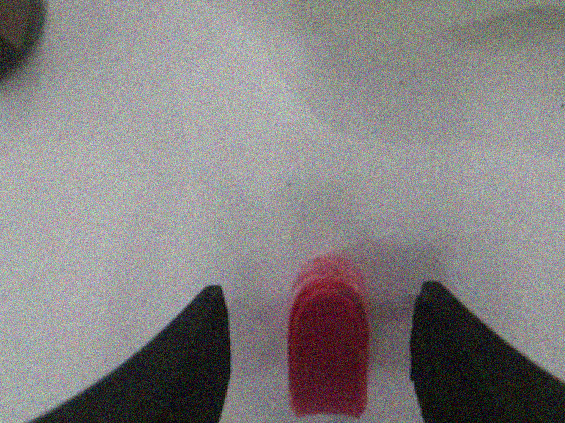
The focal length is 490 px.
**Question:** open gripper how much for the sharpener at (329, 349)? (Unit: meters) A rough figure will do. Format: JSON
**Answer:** {"estimate_m": 0.02}

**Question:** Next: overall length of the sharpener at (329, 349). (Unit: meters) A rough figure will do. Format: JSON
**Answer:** {"estimate_m": 0.04}

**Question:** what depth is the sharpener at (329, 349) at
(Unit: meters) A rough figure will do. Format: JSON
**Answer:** {"estimate_m": 0.11}

